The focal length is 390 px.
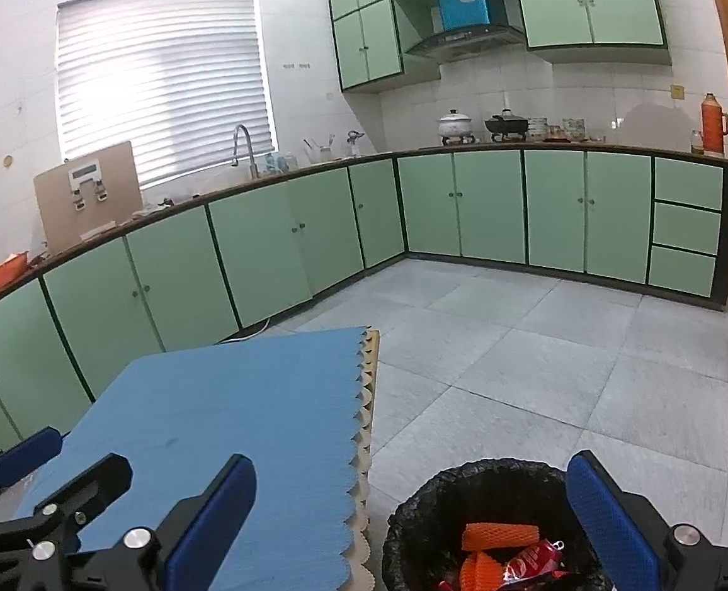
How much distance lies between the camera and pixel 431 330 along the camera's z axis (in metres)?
1.679

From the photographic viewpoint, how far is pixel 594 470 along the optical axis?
0.087 m

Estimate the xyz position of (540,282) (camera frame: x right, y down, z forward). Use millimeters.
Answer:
(949, -86, 1944)

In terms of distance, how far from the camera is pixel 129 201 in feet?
5.248

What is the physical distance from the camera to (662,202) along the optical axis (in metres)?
1.396

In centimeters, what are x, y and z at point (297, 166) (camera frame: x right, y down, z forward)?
(-47.1, -89.5, 255.4)

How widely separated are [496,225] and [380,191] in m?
0.787

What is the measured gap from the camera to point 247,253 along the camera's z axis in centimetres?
188.7

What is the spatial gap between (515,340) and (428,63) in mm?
2129

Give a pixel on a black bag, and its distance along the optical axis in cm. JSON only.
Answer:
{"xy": [411, 533], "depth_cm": 48.9}

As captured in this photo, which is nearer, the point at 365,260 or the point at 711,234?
the point at 711,234

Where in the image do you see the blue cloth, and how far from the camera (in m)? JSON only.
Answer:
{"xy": [260, 420], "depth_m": 0.465}

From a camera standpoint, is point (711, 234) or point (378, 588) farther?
point (711, 234)

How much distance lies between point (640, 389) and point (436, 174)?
1751 mm

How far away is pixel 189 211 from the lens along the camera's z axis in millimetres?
1643

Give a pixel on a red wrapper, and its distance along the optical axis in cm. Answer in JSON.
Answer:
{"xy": [531, 564], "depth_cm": 47.8}

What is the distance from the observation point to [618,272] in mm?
1689

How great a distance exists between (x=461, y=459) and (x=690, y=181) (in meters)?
1.612

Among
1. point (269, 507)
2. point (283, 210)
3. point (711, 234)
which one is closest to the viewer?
point (269, 507)

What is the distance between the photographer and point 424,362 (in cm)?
144.2
